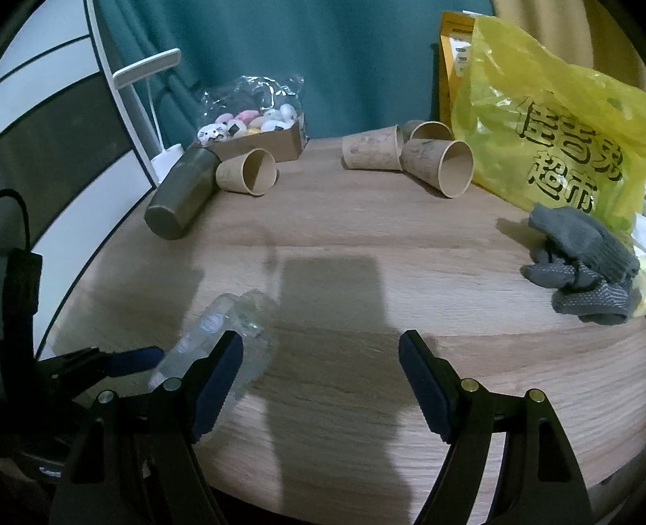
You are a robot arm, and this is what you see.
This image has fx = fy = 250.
[INFO] dark cylinder (x, y): <179, 197>
[INFO] the point at <525, 229> depth value: 22.7 centimetres.
[INFO] the point at <396, 298> depth: 21.3 centimetres.
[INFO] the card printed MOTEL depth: Card printed MOTEL not found.
